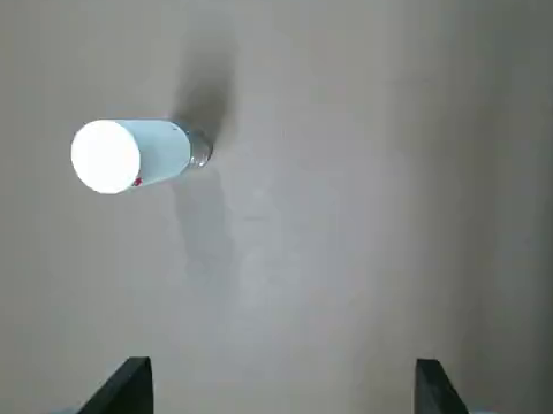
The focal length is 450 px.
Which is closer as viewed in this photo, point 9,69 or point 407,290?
point 407,290

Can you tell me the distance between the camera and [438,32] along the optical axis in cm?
47.1

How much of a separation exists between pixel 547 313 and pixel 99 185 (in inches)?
19.81

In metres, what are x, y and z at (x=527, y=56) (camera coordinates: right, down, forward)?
(0.267, -0.160, 0.459)

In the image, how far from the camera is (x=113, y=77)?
544mm

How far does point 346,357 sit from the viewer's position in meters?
0.556

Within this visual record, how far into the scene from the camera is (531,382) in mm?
519

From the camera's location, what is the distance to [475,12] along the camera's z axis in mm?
460

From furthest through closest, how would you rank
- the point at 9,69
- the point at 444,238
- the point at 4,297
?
the point at 4,297 > the point at 9,69 > the point at 444,238

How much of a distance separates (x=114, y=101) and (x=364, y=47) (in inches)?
11.75

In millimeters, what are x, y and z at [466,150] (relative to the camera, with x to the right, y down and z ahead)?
(212, -64, 487)

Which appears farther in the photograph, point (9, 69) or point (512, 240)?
point (9, 69)

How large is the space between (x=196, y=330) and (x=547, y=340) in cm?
43.7

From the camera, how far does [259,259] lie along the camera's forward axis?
55.3cm

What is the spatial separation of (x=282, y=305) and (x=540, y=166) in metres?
0.342

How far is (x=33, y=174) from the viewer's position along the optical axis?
1.919 ft

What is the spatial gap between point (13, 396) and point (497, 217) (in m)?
0.698

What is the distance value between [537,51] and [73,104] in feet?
1.743

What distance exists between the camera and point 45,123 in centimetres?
56.9

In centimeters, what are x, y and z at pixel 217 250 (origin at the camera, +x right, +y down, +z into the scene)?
(-7.3, 5.4, 56.1)

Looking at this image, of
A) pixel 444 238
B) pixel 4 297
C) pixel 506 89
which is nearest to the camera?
pixel 506 89

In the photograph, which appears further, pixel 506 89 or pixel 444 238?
pixel 444 238

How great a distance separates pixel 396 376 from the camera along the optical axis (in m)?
0.549
